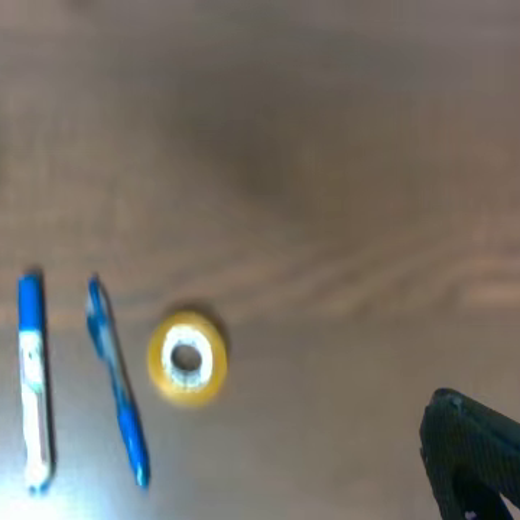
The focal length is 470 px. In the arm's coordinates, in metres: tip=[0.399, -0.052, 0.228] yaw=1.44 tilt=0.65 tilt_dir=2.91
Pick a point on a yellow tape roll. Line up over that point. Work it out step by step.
Yellow tape roll: pixel (187, 358)
Spot straight below the gripper: (166, 381)
Gap right in the image ≈ 0.014 m
Gap up in the image ≈ 0.015 m
Image right, in the arm's axes = (cos(yaw), sin(yaw)) = (cos(1.44), sin(1.44)) = (0.130, 0.991)
Image up, in the arm's axes = (-sin(yaw), cos(yaw)) = (-0.991, 0.130)
Move = gap right × image right + gap up × image up = 0.014 × (0.130, 0.991) + 0.015 × (-0.991, 0.130) = (-0.013, 0.016) m
Goal = tip + move = (0.399, -0.052) + (-0.013, 0.016) = (0.386, -0.036) m
Length of the move = √((-0.013)² + 0.016²) = 0.021 m
Lined up before moving (within 0.02 m)? 0.021 ≥ 0.02, so no
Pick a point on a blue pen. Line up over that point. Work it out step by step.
Blue pen: pixel (100, 322)
Spot straight below the gripper: (166, 381)
Gap right in the image ≈ -0.046 m
Gap up in the image ≈ 0.038 m
Image right, in the arm's axes = (cos(yaw), sin(yaw)) = (cos(1.44), sin(1.44)) = (0.130, 0.991)
Image up, in the arm's axes = (-sin(yaw), cos(yaw)) = (-0.991, 0.130)
Move = gap right × image right + gap up × image up = -0.046 × (0.130, 0.991) + 0.038 × (-0.991, 0.130) = (-0.044, -0.041) m
Goal = tip + move = (0.399, -0.052) + (-0.044, -0.041) = (0.355, -0.093) m
Length of the move = √((-0.044)² + (-0.041)²) = 0.060 m
Lined up before moving (within 0.02 m)? 0.060 ≥ 0.02, so no
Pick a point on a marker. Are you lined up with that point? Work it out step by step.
Marker: pixel (32, 370)
Spot straight below the gripper: (166, 381)
Gap right in the image ≈ -0.088 m
Gap up in the image ≈ 0.007 m
Image right, in the arm's axes = (cos(yaw), sin(yaw)) = (cos(1.44), sin(1.44)) = (0.130, 0.991)
Image up, in the arm's axes = (-sin(yaw), cos(yaw)) = (-0.991, 0.130)
Move = gap right × image right + gap up × image up = -0.088 × (0.130, 0.991) + 0.007 × (-0.991, 0.130) = (-0.018, -0.086) m
Goal = tip + move = (0.399, -0.052) + (-0.018, -0.086) = (0.381, -0.138) m
Length of the move = √((-0.018)² + (-0.086)²) = 0.088 m
Lined up (within 0.02 m)? 0.088 ≥ 0.02, so no
